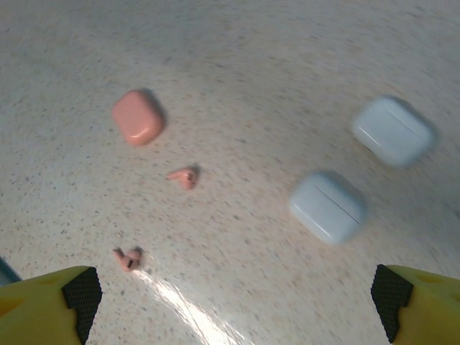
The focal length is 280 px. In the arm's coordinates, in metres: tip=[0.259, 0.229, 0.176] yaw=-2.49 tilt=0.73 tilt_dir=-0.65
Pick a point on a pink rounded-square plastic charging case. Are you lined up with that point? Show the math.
Pink rounded-square plastic charging case: pixel (137, 116)
Going straight down, the gripper lands at: (278, 257)
Offset right in the image ≈ -0.135 m
Offset up in the image ≈ 0.141 m
Image right, in the arm's axes = (cos(yaw), sin(yaw)) = (cos(-2.49), sin(-2.49)) = (-0.795, -0.606)
Image up, in the arm's axes = (-sin(yaw), cos(yaw)) = (0.606, -0.795)
Move = offset right * image right + offset up * image up = -0.135 * (-0.795, -0.606) + 0.141 * (0.606, -0.795) = (0.193, -0.030) m
Target = tip + move = (0.259, 0.229) + (0.193, -0.030) = (0.452, 0.199) m
Length of the move = sqrt(0.193^2 + (-0.030)^2) = 0.195 m
Lined up (within 0.02 m)? 0.195 >= 0.02, so no
